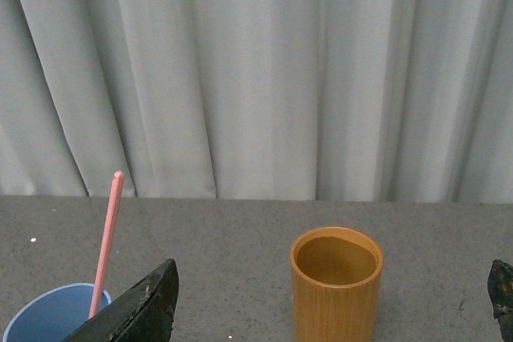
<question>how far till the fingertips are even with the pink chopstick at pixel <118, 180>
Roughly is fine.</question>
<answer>19 centimeters.</answer>
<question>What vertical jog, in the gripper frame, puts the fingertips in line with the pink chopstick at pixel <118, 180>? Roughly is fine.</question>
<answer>8 centimeters down.</answer>
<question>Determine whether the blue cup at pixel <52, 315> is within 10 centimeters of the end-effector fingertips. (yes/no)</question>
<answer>No.</answer>
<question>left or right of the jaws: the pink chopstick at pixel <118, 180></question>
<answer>left</answer>
